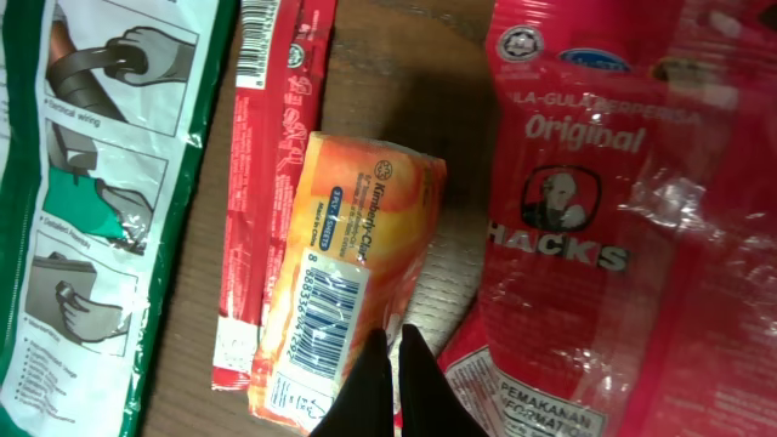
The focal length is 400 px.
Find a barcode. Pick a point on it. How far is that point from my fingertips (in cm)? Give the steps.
Where the fingertips would meet: at (384, 361), depth ~ 9.5 cm
Barcode: at (333, 291), depth ~ 8.9 cm
Ahead = object depth - fingertip depth = 8.9 - 9.5 = -0.6 cm
Right of the fingertips ~ -1.1 cm
Down from the fingertips ~ -1.8 cm
Total distance = sqrt(ahead**2 + right**2 + down**2) = sqrt((-0.6)**2 + (-1.1)**2 + (-1.8)**2) = 2.2 cm
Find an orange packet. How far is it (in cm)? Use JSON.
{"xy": [368, 199], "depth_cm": 8.4}
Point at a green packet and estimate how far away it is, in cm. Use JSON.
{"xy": [112, 66], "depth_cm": 13.9}
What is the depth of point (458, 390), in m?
0.114
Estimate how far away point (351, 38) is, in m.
0.132
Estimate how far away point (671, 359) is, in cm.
8.7
